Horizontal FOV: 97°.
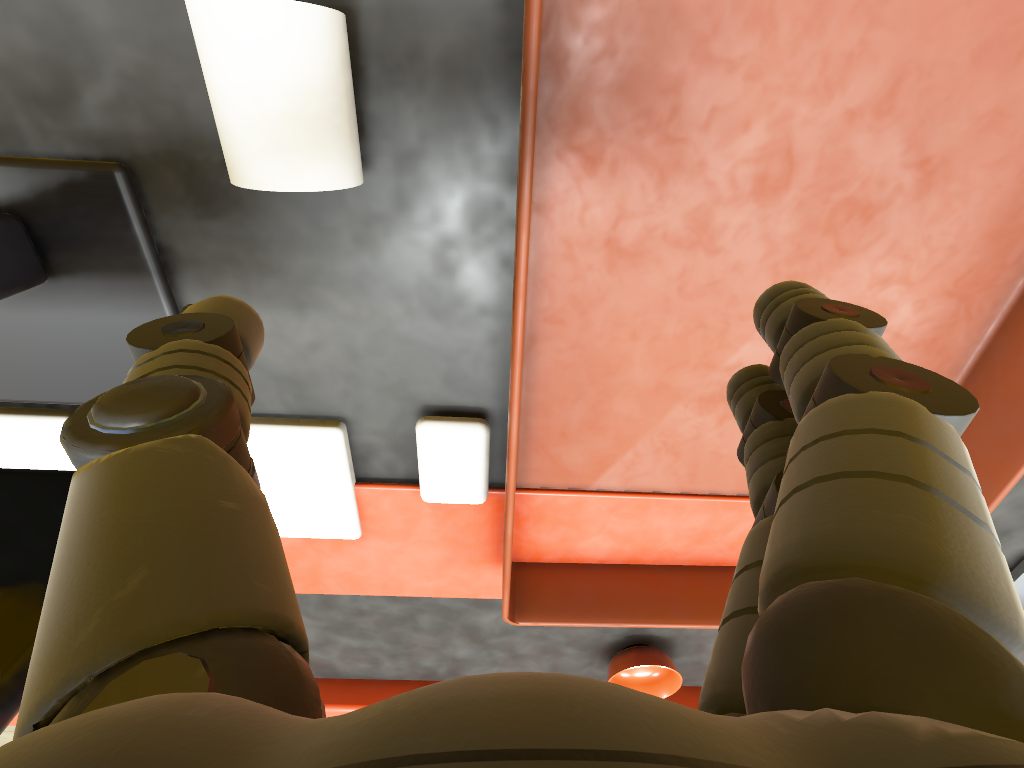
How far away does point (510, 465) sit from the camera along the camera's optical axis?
0.413 meters

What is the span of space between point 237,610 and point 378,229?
15.34 inches

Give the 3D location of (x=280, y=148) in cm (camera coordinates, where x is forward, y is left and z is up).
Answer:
(28.7, 14.6, 14.8)

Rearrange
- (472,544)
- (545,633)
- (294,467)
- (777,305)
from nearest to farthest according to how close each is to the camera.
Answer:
1. (777,305)
2. (294,467)
3. (472,544)
4. (545,633)

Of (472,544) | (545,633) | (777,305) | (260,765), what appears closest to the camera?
(260,765)

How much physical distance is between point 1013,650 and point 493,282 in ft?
1.329

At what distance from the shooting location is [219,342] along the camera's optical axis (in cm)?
11.7

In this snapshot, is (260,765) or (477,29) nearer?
(260,765)

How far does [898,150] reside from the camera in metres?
0.363

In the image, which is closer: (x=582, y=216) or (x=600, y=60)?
(x=600, y=60)

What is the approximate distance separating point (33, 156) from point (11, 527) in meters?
0.330

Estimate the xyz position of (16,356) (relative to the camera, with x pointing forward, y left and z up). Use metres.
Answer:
(0.447, 0.487, 0.027)

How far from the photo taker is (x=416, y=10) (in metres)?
0.320

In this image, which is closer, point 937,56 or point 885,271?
point 937,56

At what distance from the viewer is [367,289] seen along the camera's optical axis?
1.405 ft

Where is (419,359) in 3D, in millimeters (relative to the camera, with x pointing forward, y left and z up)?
(468, 95, 25)

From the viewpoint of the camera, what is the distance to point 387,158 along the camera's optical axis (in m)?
0.369

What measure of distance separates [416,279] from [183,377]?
0.346m

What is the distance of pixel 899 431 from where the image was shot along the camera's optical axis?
0.068m

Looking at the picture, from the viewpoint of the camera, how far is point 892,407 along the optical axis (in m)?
0.074

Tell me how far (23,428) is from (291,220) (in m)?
0.388

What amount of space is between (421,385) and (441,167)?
21.5cm

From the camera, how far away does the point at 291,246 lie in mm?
407
